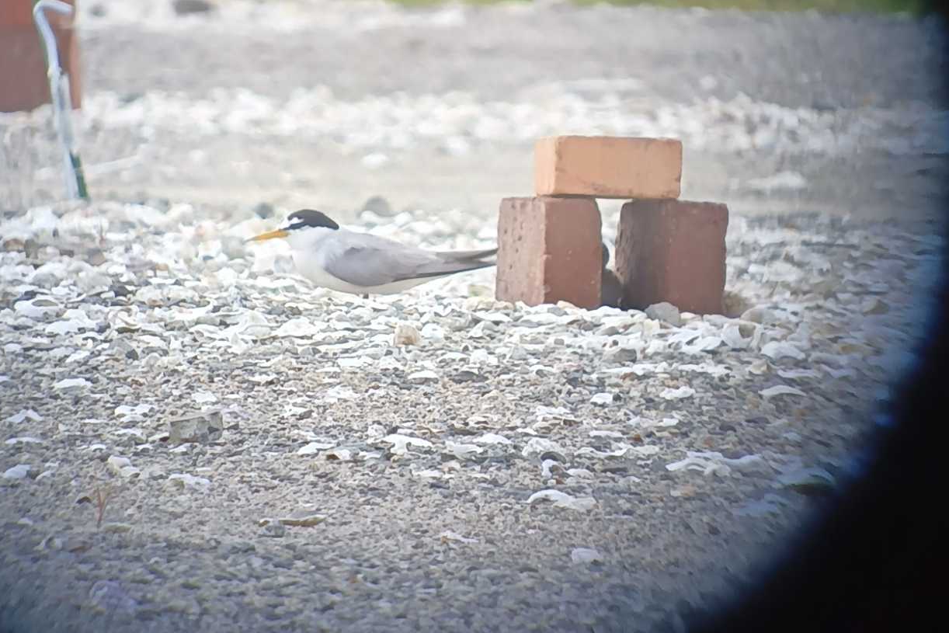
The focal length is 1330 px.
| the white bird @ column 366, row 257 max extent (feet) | 0.8 |
